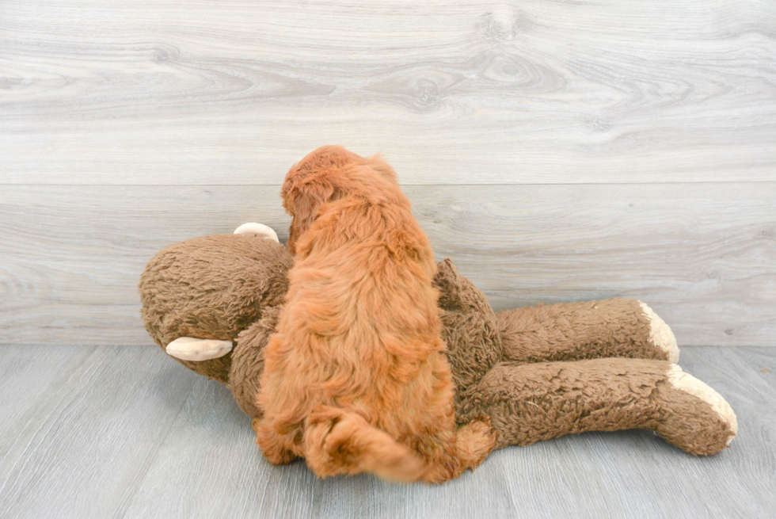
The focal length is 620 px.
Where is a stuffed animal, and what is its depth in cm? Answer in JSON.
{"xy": [481, 348], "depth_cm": 59.0}
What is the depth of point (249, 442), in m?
0.585
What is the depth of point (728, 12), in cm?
63.9
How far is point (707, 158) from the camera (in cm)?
67.6
